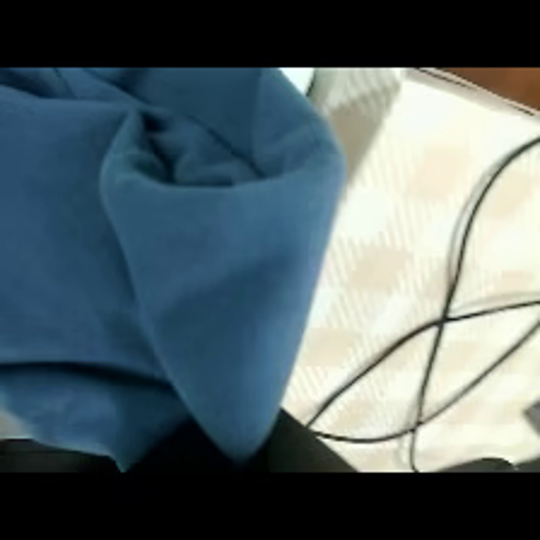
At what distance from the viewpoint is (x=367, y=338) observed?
0.447 m

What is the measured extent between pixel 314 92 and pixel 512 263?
26.3 centimetres

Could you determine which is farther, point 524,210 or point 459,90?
point 524,210

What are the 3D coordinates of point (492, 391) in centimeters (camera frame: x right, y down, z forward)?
(27.2, 9.6, 58.3)

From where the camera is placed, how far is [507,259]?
18.23 inches

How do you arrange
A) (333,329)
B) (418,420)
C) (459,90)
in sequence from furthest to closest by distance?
(418,420) → (333,329) → (459,90)

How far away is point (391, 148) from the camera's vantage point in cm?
35.0

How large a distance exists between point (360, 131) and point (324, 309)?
0.433 ft

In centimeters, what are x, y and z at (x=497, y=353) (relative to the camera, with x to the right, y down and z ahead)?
(25.8, 5.1, 54.2)

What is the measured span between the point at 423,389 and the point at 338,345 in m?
0.137

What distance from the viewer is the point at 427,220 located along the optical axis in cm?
39.9

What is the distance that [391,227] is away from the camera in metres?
0.389

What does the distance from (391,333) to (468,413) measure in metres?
0.200

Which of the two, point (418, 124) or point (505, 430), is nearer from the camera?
point (418, 124)

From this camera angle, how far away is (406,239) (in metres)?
0.401

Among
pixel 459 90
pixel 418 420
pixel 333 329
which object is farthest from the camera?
pixel 418 420

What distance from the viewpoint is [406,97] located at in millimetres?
333

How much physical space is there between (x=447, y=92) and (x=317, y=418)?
275 mm

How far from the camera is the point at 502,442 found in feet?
2.185

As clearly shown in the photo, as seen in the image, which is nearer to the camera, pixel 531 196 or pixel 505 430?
pixel 531 196

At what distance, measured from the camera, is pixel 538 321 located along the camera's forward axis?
0.539m

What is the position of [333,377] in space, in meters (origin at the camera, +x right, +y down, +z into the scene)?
(0.082, 0.063, 0.457)

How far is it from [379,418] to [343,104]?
312mm
